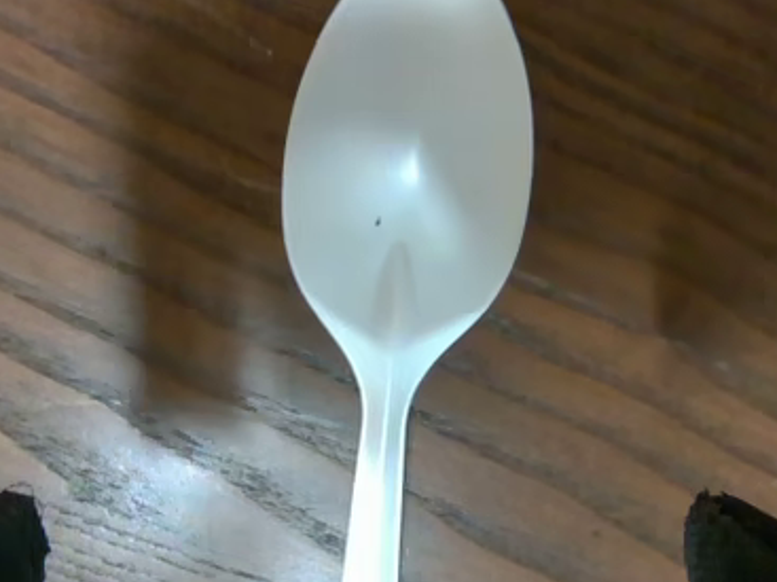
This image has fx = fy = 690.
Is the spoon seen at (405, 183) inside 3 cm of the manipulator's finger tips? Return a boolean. False
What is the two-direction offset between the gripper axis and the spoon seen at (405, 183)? 0.8 cm right, 4.0 cm up
